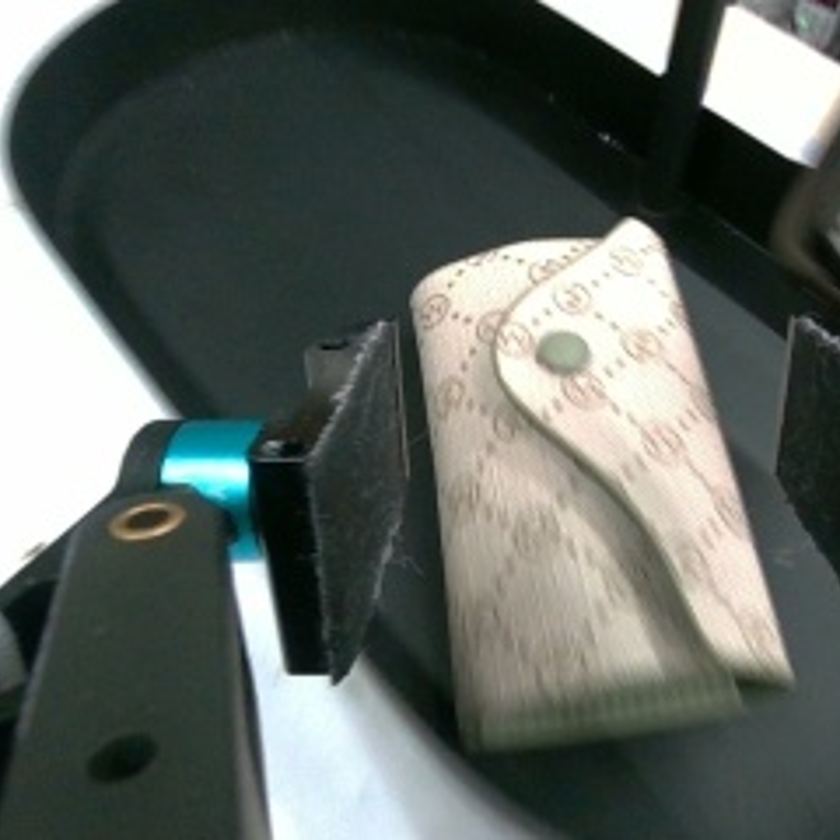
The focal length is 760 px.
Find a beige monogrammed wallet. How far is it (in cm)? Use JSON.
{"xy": [610, 614], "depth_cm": 12.4}
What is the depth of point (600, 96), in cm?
23.1
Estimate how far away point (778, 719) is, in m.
0.141
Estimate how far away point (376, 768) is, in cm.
13.9
